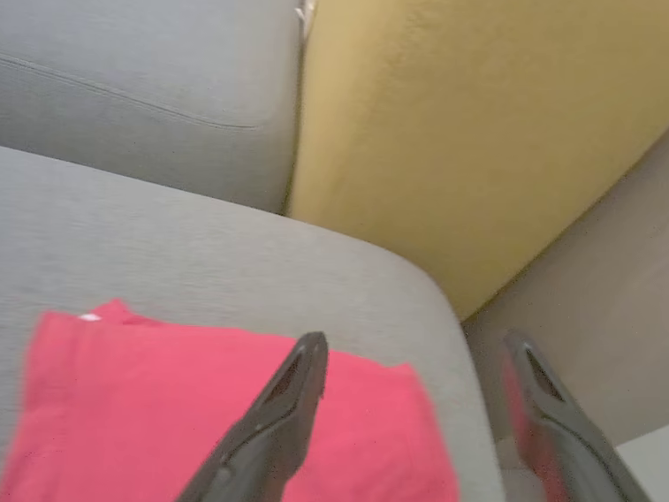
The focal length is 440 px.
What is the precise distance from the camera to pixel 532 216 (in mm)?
451

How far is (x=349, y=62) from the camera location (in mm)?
450

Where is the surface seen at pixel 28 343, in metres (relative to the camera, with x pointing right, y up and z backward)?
(-0.153, -0.047, -0.237)

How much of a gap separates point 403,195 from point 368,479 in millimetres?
290

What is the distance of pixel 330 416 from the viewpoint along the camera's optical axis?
227 millimetres

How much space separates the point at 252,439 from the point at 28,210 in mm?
293

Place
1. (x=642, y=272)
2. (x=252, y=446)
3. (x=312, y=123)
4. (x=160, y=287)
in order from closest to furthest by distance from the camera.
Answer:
(x=252, y=446), (x=160, y=287), (x=642, y=272), (x=312, y=123)

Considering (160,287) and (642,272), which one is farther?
(642,272)

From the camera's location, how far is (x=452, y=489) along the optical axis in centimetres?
22.6

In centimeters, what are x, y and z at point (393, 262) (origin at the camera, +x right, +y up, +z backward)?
(5.8, -1.2, -42.8)

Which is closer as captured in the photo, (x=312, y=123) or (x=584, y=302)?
(x=584, y=302)

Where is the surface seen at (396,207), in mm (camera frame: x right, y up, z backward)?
(63, 44, -447)

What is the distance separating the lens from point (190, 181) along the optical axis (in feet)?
1.61

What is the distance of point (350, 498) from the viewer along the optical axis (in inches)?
7.77

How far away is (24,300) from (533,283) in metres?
0.52

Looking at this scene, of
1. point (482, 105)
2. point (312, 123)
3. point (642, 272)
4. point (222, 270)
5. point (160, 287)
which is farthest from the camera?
point (312, 123)

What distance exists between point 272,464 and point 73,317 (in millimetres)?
213

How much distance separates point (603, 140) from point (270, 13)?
512mm

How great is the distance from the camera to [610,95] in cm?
35.3

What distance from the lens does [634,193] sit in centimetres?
43.5

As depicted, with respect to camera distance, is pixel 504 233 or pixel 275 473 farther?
pixel 504 233

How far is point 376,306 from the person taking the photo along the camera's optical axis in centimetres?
36.2

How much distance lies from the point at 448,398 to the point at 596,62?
0.29 metres
